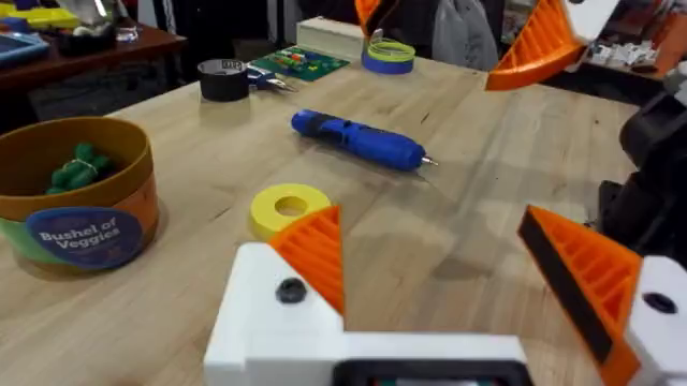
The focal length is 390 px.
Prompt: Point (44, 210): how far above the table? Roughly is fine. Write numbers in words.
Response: eighty-eight millimetres

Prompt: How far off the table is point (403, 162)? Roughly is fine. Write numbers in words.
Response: twenty-two millimetres

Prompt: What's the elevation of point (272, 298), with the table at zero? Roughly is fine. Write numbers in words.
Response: two hundred two millimetres

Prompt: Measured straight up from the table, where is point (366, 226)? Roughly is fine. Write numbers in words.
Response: zero millimetres

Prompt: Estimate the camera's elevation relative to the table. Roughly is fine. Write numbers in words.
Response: two hundred eighty-one millimetres

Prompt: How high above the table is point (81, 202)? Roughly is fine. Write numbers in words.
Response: eighty-eight millimetres

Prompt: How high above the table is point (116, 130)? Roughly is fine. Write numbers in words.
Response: eighty-eight millimetres

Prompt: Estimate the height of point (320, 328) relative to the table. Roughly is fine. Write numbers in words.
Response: two hundred five millimetres

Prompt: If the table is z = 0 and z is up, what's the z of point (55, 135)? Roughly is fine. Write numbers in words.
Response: eighty-six millimetres

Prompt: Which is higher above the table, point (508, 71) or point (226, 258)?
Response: point (508, 71)

